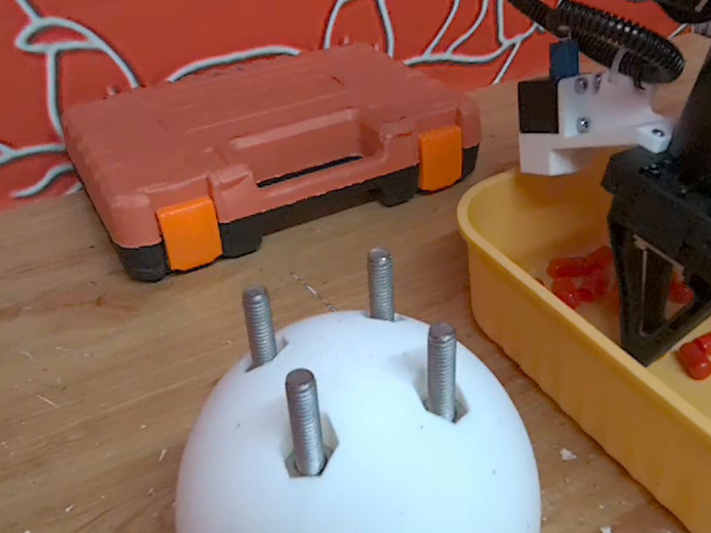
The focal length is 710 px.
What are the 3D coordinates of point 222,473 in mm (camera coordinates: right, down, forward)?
(-36, 54, 194)

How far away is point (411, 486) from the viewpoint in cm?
18.1

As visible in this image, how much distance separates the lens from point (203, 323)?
1.377 ft

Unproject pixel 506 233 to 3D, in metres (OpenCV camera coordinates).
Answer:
(0.088, -0.016, 0.414)

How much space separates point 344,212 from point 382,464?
0.347 metres

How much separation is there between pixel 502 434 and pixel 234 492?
7.7cm

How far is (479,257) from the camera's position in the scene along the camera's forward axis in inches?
13.94

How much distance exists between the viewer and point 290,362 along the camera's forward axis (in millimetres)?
202

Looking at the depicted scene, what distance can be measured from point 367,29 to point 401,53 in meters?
0.044

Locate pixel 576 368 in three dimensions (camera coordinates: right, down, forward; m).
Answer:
(0.098, 0.043, 0.310)

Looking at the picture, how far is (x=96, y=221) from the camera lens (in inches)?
20.72

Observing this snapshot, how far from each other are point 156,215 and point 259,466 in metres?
0.273

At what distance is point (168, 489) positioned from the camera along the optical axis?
0.319 m

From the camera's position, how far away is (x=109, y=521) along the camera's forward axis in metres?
0.306

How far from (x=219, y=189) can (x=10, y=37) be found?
22.1 centimetres

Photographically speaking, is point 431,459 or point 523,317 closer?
point 431,459

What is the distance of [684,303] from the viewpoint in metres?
0.342

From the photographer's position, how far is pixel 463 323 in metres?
0.406

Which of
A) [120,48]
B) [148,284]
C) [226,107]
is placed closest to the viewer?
[148,284]

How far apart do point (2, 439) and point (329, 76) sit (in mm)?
351

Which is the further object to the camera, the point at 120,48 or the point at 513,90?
the point at 513,90

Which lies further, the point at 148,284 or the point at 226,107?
the point at 226,107

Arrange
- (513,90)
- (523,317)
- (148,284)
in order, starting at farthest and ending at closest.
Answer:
(513,90)
(148,284)
(523,317)
